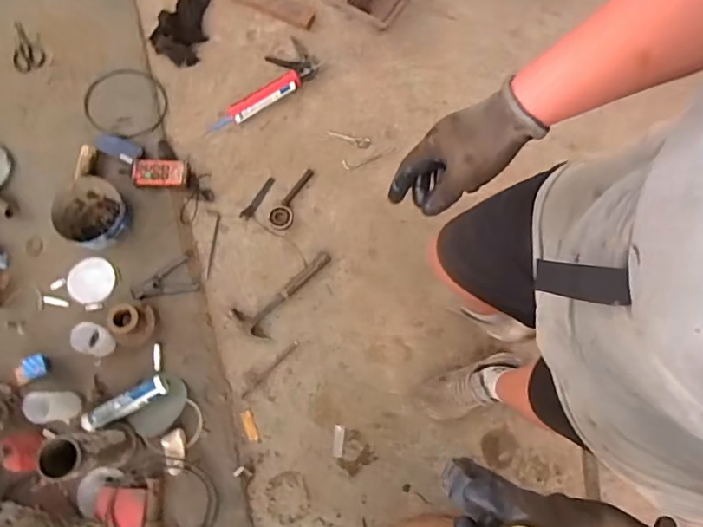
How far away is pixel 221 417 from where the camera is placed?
4.405 feet

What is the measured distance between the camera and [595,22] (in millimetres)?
422

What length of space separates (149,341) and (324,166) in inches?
27.91

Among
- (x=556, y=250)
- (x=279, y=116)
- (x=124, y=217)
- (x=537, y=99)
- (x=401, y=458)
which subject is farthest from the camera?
(x=279, y=116)

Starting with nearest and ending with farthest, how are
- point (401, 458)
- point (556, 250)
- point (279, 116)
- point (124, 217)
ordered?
point (556, 250) → point (401, 458) → point (124, 217) → point (279, 116)

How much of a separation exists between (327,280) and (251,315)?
9.13 inches

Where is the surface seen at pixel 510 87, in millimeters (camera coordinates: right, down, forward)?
(148, -164, 482)

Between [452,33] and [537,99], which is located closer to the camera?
[537,99]

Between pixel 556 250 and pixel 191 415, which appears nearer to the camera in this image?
pixel 556 250

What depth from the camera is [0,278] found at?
1.49 metres

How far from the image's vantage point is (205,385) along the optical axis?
135.8cm

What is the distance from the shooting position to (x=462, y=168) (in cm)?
51.9

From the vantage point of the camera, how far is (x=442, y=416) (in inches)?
52.32

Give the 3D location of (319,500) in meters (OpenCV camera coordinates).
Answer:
(-0.081, 0.598, 1.296)

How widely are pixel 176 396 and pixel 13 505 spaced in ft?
1.51

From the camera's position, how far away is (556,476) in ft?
4.33

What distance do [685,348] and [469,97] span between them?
4.863ft

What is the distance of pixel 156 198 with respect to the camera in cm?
153.5

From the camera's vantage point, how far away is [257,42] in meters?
1.73

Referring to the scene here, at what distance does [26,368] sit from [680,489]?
4.738ft

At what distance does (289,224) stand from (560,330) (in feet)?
3.46

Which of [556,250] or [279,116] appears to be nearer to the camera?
[556,250]

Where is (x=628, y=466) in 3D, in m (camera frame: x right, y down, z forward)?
(0.300, 0.221, 0.559)
